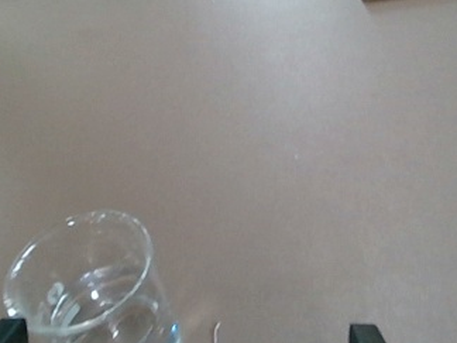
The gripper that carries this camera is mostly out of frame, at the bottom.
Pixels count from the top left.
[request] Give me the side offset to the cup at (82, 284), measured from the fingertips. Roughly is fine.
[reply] Left 0.05 meters
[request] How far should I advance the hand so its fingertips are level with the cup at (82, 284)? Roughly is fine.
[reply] 0.05 meters
